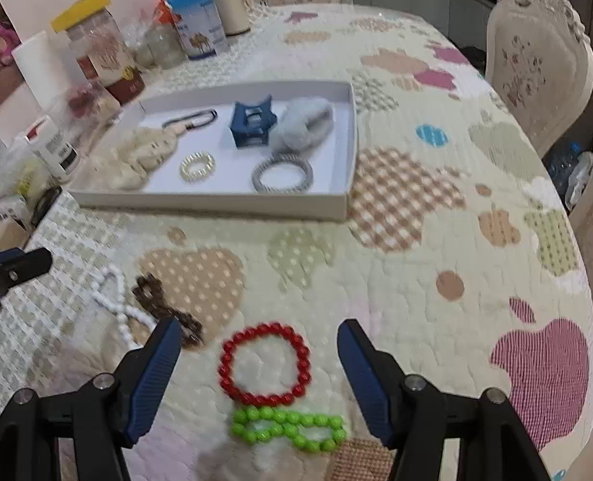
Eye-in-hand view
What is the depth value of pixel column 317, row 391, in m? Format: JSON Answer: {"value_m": 0.182}
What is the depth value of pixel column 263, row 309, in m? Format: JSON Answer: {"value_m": 0.219}
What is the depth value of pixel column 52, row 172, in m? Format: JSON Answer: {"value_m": 0.333}
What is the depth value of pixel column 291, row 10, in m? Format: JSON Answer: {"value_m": 0.721}
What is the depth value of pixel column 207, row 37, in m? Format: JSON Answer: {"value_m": 0.504}
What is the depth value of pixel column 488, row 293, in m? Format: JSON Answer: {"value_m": 0.205}
